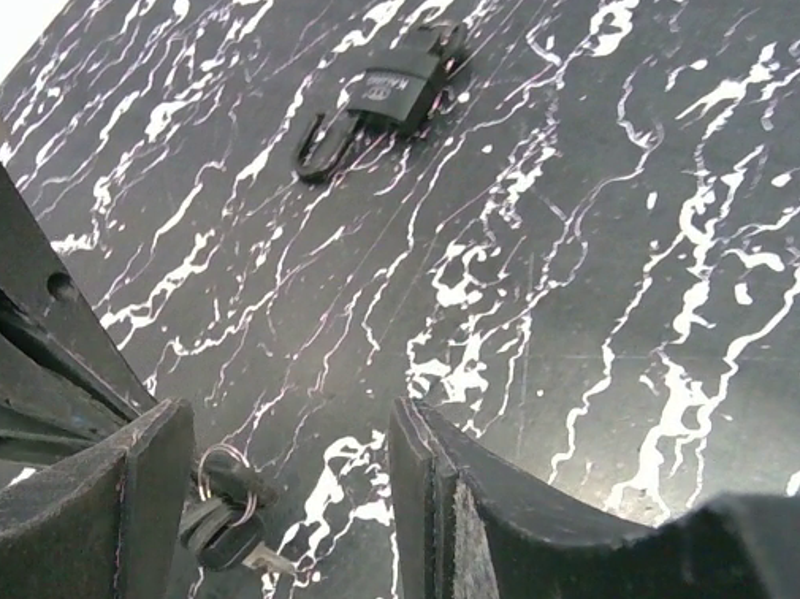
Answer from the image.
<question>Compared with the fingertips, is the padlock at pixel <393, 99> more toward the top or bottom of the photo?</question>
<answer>Top.</answer>
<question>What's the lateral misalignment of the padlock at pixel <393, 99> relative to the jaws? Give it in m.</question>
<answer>Right: 0.059 m.</answer>
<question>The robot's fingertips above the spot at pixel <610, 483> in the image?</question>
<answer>Yes.</answer>
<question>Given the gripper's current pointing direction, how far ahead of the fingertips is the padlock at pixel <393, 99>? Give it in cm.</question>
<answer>29.0 cm.</answer>
